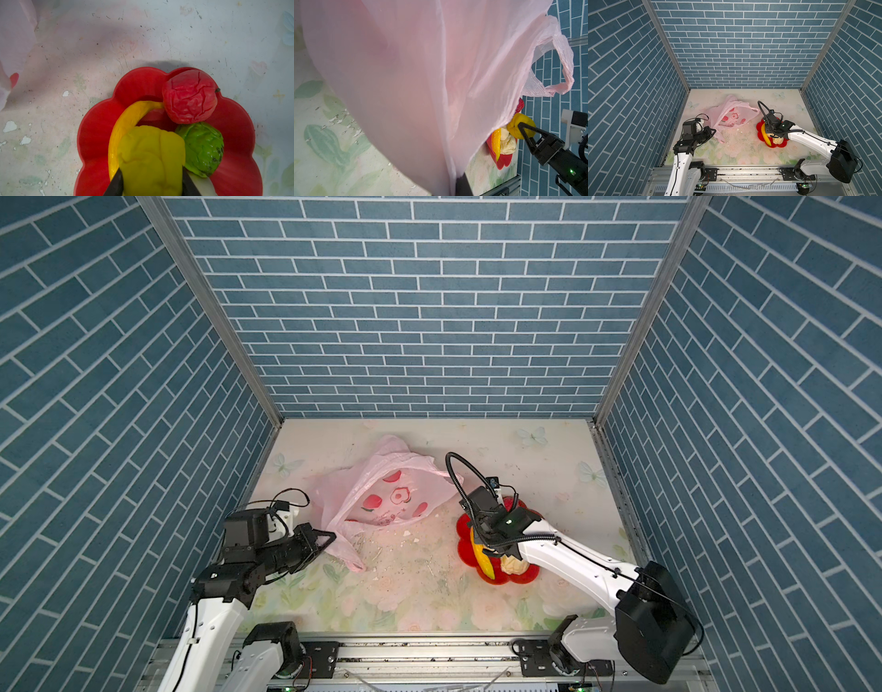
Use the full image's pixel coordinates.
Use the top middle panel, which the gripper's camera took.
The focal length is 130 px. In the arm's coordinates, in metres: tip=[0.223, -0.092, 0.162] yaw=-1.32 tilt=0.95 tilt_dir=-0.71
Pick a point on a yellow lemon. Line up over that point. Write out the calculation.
Yellow lemon: pixel (516, 124)
Where the gripper would land: (368, 127)
Error right in the picture ≈ 0.326 m
Error up in the picture ≈ -0.038 m (measured parallel to the ground, though from here the point appears above the landing spot)
Picture right, in the arm's axes = (cos(yaw), sin(yaw)) = (cos(-1.32), sin(-1.32)) = (0.248, -0.969)
Picture up, in the arm's axes = (-sin(yaw), cos(yaw)) = (0.969, 0.248)
Move = error right × picture right + error up × picture up = 0.326 × (0.248, -0.969) + (-0.038) × (0.969, 0.248) = (0.044, -0.325) m
New position = tip + move = (0.223, -0.092) + (0.044, -0.325) = (0.267, -0.417) m
Length of the move = √(0.044² + (-0.325)²) = 0.328 m
Lined up already (within 0.02 m)? 0.328 ≥ 0.02, so no
